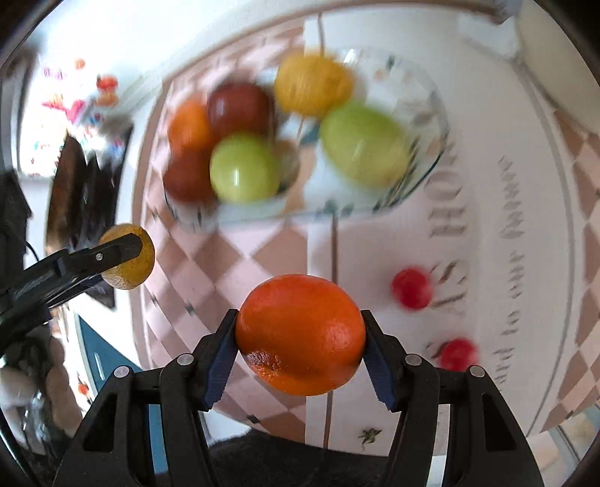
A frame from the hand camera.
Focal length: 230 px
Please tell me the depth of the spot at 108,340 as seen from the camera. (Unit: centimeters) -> I'd say 37.6 centimeters.
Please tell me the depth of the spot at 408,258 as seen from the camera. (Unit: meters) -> 0.154 meters or so.
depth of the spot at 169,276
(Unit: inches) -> Around 10.2 inches.
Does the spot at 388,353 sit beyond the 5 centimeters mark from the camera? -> yes
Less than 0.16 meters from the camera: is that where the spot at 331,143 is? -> yes
